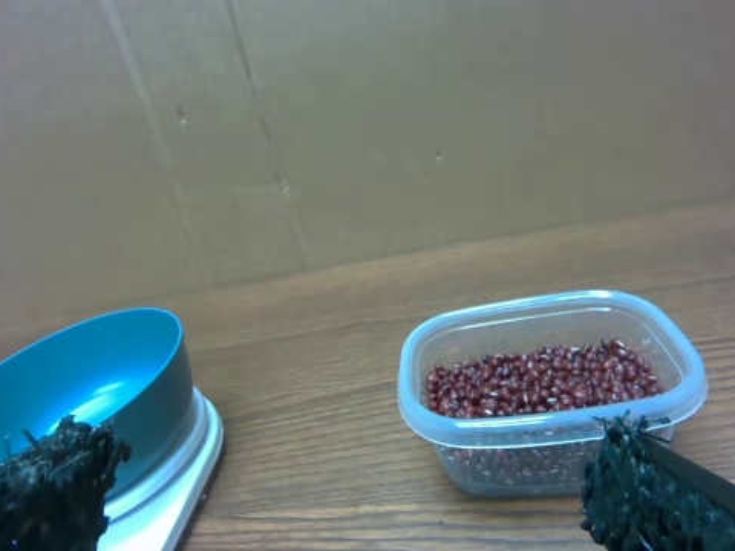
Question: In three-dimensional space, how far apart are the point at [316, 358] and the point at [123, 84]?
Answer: 40.3 cm

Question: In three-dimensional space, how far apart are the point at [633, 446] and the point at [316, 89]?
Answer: 54.1 cm

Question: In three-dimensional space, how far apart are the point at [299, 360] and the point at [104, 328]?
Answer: 16.9 cm

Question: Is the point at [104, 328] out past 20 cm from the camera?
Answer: yes

